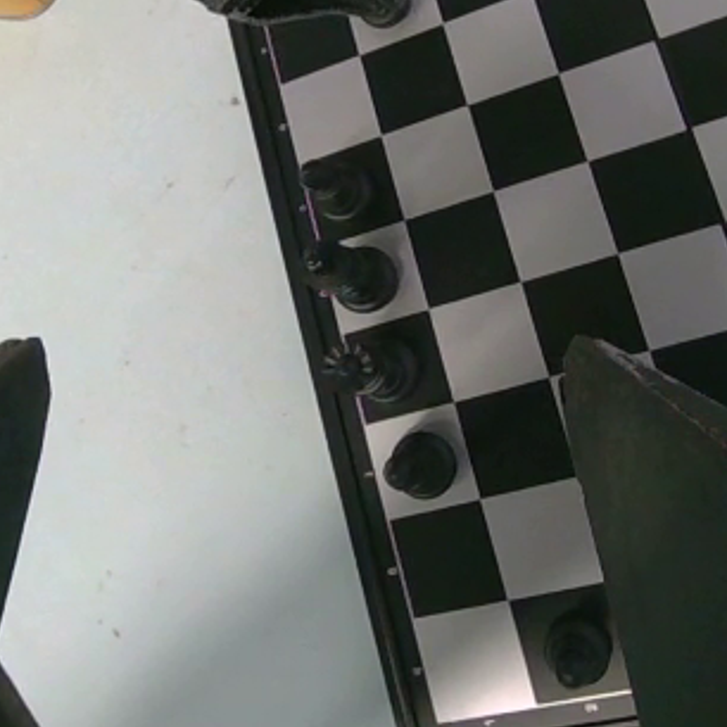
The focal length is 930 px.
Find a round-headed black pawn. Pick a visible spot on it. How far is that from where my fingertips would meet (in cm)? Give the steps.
Where the fingertips would meet: pixel (302, 358), depth ~ 14.9 cm
Round-headed black pawn: pixel (576, 649), depth ~ 31.0 cm
Ahead = object depth - fingertip depth = 31.0 - 14.9 = 16.1 cm
Right of the fingertips ~ 9.0 cm
Down from the fingertips ~ 11.6 cm
Total distance = sqrt(ahead**2 + right**2 + down**2) = sqrt(16.1**2 + 9.0**2 + 11.6**2) = 21.8 cm
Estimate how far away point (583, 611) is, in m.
0.31
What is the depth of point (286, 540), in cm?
37.4
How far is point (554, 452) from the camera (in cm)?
32.5
